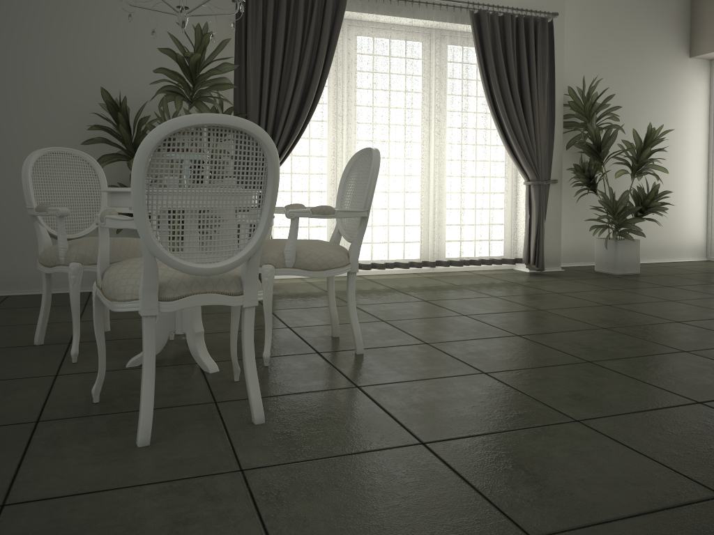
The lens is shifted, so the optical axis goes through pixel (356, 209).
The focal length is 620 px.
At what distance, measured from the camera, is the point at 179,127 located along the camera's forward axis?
188 cm

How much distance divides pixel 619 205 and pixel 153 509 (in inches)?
225

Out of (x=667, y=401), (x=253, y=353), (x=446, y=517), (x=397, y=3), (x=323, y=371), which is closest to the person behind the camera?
(x=446, y=517)

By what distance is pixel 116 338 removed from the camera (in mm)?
3397

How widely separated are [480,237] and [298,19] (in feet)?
8.90

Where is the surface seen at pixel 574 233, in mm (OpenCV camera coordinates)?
(2485, 270, 7021)

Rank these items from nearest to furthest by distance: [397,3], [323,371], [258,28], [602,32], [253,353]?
[253,353]
[323,371]
[258,28]
[397,3]
[602,32]

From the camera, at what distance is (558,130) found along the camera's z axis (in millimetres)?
6543

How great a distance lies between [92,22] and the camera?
496 cm

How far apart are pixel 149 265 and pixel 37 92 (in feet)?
11.8

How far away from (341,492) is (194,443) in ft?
1.89

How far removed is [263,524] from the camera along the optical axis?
1.51 m

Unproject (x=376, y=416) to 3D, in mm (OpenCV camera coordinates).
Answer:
(72, 754, 2242)

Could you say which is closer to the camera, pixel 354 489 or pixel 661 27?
pixel 354 489

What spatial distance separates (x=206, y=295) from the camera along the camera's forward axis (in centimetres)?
207

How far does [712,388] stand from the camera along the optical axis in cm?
259

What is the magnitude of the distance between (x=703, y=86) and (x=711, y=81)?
12 cm

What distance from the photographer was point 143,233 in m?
1.92

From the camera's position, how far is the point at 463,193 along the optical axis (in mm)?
6053

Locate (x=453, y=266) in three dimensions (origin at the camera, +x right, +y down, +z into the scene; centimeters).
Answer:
(101, 60, 644)

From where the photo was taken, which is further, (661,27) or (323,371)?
(661,27)

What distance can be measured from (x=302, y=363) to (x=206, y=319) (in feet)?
4.04
